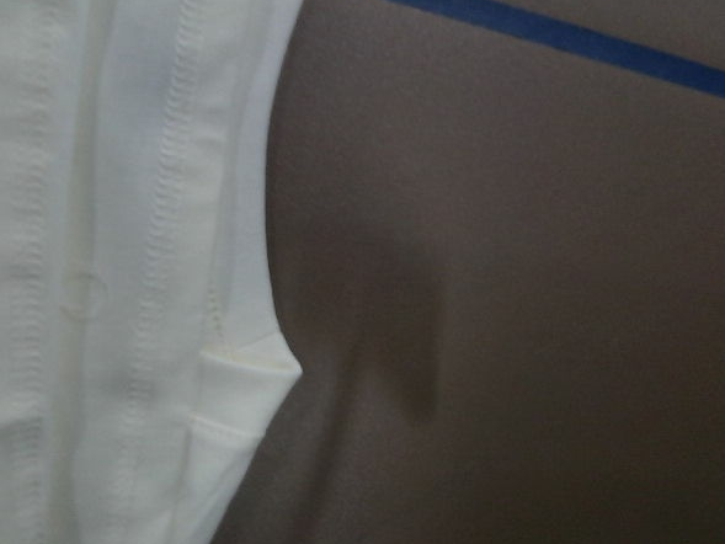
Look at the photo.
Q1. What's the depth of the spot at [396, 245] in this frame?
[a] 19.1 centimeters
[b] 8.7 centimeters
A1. a

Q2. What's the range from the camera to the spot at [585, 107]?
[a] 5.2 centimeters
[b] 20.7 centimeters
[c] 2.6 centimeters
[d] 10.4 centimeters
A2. b

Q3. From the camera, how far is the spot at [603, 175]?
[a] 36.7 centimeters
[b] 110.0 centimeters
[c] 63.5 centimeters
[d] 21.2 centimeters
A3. d

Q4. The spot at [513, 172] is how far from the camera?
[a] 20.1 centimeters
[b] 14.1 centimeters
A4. a

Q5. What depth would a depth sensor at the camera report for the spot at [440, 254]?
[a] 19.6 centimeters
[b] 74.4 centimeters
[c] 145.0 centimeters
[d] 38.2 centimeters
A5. a

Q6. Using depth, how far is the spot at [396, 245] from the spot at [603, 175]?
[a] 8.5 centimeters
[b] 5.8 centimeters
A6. a

